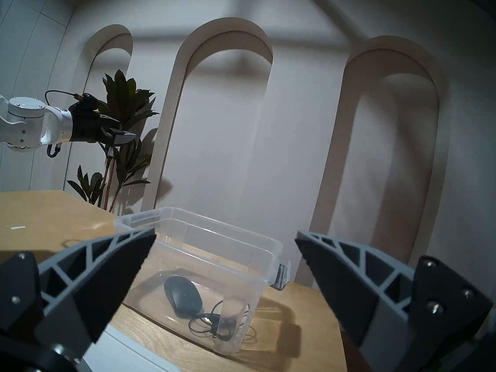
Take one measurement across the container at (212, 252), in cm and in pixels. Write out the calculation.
Real size ≈ 23.4 cm
Edge pixels: (169, 329), (205, 217)
Size in the image = √((205 − 169)² + (329 − 217)²) = 118 px
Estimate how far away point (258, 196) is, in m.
1.47
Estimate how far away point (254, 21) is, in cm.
152.9
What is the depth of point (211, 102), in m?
1.80
